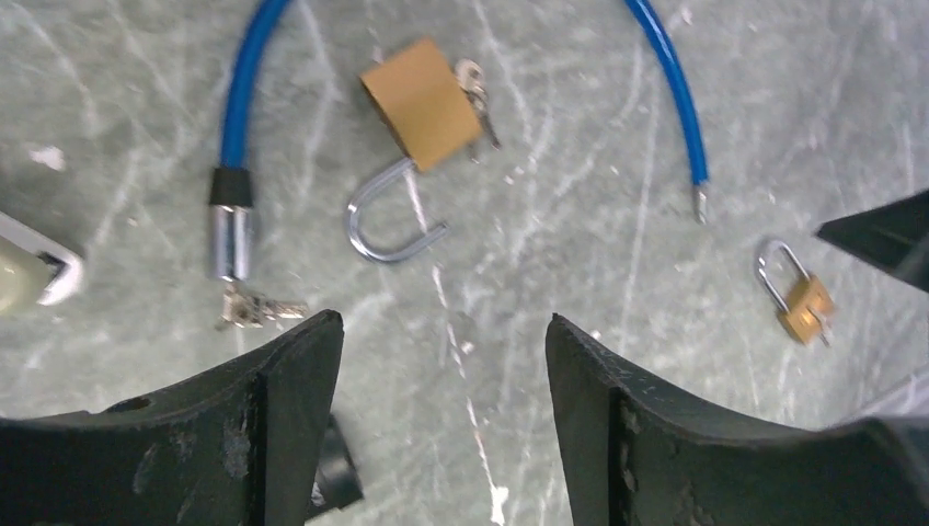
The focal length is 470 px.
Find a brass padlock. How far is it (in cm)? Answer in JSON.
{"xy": [807, 307], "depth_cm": 46.1}
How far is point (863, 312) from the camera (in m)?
0.52
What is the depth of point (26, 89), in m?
0.23
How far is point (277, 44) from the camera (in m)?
0.27
